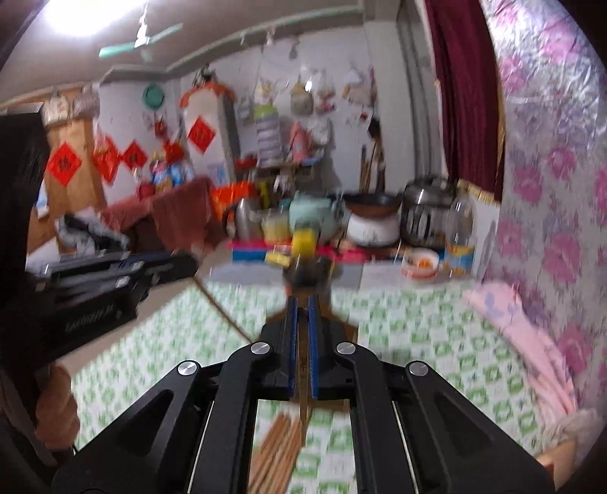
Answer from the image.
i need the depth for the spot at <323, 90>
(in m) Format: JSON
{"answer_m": 2.03}
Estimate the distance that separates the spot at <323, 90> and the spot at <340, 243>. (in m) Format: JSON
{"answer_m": 1.89}
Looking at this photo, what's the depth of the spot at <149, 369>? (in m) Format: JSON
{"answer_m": 0.39}
